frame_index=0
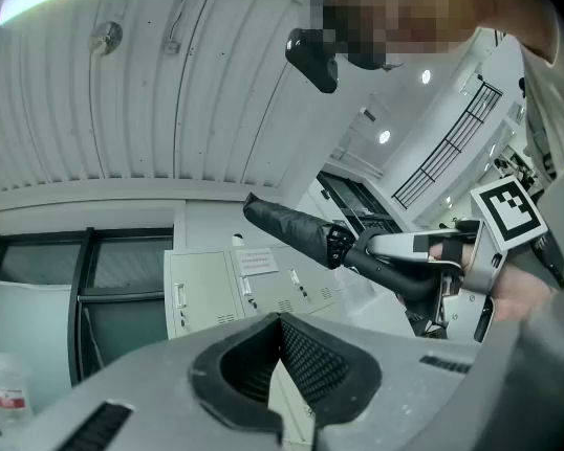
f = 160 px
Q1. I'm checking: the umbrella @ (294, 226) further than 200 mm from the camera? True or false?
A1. True

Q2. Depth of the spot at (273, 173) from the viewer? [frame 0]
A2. It's roughly 1826 mm from the lens.

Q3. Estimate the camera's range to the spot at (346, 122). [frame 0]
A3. Depth: 1314 mm.

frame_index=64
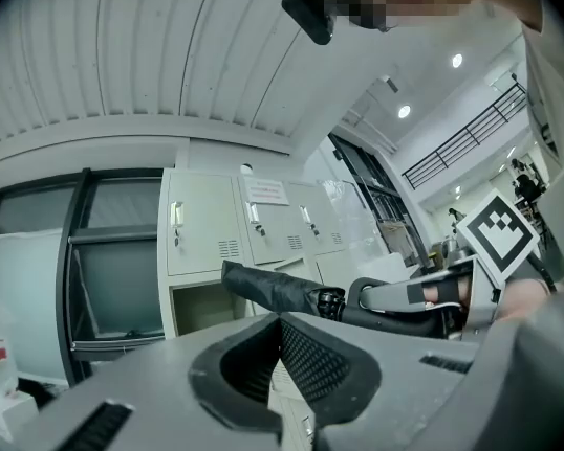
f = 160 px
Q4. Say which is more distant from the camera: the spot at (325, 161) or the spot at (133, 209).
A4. The spot at (325, 161).

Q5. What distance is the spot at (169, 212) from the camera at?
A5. Around 487 mm.

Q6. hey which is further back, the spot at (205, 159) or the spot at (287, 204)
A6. The spot at (205, 159) lies farther out.

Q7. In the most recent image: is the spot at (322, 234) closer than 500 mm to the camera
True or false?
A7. False

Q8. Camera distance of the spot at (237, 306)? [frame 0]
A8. Its depth is about 627 mm.

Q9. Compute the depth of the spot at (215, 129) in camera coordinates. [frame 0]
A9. It's about 1208 mm away.

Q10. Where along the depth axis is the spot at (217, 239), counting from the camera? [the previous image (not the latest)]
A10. Estimated at 1304 mm.

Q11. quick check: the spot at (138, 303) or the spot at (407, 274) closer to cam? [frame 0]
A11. Looks like the spot at (407, 274).

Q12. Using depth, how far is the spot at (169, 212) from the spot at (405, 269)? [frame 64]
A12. The distance is about 1489 mm.

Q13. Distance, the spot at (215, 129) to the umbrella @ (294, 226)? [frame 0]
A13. roughly 1408 mm

